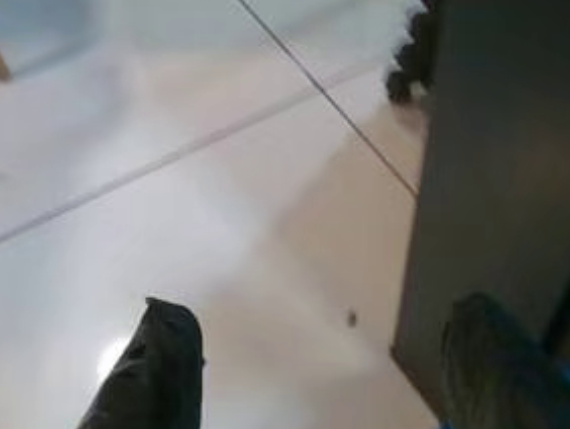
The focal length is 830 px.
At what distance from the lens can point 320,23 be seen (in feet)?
3.693

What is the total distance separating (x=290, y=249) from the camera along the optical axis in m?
0.916

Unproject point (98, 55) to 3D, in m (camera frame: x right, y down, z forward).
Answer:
(-0.251, -0.212, 1.105)

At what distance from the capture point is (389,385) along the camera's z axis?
830mm

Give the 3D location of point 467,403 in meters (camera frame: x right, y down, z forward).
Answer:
(0.020, 0.021, 0.092)

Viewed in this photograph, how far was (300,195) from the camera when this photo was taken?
0.957 meters

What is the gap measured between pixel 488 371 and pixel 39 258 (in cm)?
88.1

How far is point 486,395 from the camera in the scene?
0.087 metres

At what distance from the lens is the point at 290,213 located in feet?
3.092

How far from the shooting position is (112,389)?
0.269ft

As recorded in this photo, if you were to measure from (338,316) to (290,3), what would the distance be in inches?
19.31

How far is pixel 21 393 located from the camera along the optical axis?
32.51 inches

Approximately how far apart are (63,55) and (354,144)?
16.42 inches

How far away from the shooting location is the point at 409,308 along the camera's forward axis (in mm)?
760

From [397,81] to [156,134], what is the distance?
301 millimetres

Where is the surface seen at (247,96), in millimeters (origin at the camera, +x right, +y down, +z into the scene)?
(-48, -148, 1050)
